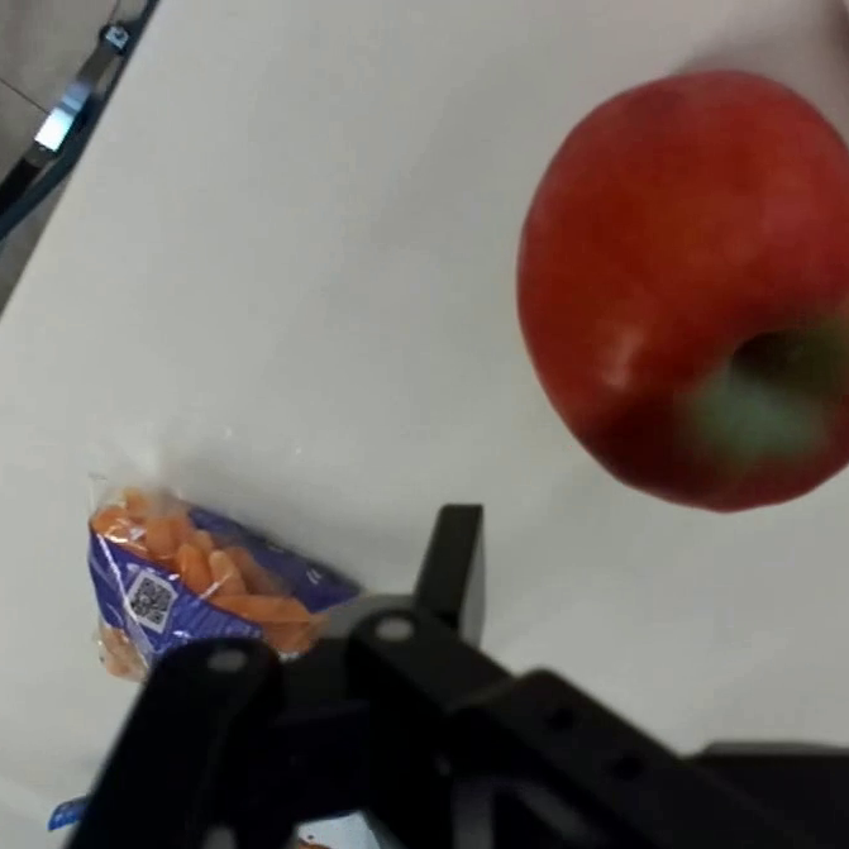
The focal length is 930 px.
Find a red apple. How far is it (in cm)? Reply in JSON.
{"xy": [718, 318], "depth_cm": 13.2}
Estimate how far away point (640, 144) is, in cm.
13.5
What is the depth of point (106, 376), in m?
0.24
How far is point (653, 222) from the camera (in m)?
0.13
